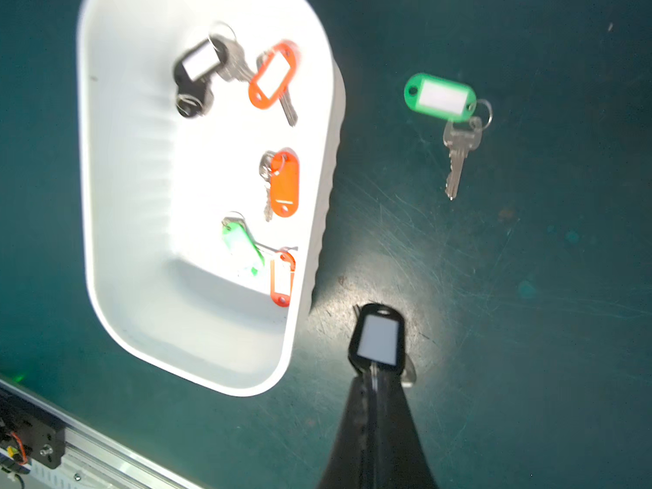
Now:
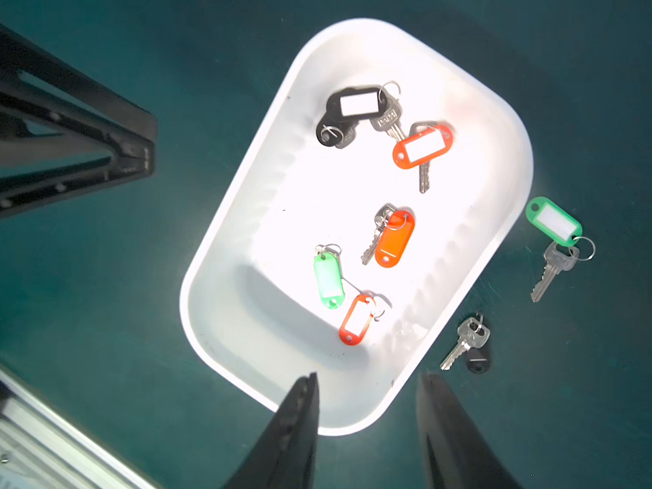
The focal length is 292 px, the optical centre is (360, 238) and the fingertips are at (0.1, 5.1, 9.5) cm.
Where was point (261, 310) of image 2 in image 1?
[199, 297]
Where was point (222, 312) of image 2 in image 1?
[153, 307]
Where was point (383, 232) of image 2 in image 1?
[271, 182]
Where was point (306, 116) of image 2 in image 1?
[152, 95]
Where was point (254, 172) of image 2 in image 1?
[104, 165]
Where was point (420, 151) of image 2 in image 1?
[272, 83]
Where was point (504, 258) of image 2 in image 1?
[403, 162]
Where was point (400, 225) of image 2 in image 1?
[281, 169]
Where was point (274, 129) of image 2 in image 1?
[98, 116]
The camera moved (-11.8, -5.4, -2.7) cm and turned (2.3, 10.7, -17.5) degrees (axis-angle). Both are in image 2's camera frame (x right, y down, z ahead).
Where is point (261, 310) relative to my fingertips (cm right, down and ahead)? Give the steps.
In image 1: (199, 297)
Lens distortion: small
Without the rotation = (199, 297) rotated by (-2.3, -10.7, 17.5) degrees = (104, 250)
Disparity in x = 104 - 261 = -157 px
Pixels from centre = 104 - 360 = -256 px
Depth = (focal length × move right - pixels from centre × move ahead) / disparity = (292 × (-11.8) - (-256) × (-2.7)) / (-157) = (-3445.6 - 691.2) / (-157) = -4136.8 / (-157) = 26.3 cm
Right of the camera ≈ -9.0 cm
Down from the camera ≈ 6.0 cm
Offset = (right, down, depth) - fingertips = (-9.0, 6.0, 26.3) - (0.1, 5.1, 9.5) = (-9.1, 0.9, 16.8) cm
Between the fingers? no
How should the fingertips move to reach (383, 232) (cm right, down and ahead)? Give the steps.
In image 1: (271, 182)
Lens distortion: small
Without the rotation = (271, 182) rotated by (-2.3, -10.7, 17.5) degrees = (230, 156)
Disparity in x = 230 - 383 = -153 px
Pixels from centre = 230 - 360 = -130 px
Depth = (focal length × move right - pixels from centre × move ahead) / disparity = (292 × (-11.8) - (-130) × (-2.7)) / (-153) = (-3445.6 - 351) / (-153) = -3796.6 / (-153) = 24.8 cm
Right of the camera = (x - centre x) × depth / focal length = (383 - 360) × 24.8 / 292 = 2.0 cm
Down from the camera = (y - centre y) × depth / focal length = (232 - 238) × 24.8 / 292 = -0.5 cm
Offset = (right, down, depth) - fingertips = (2.0, -0.5, 24.8) - (0.1, 5.1, 9.5) = (1.9, -5.6, 15.3) cm
Between the fingers? no
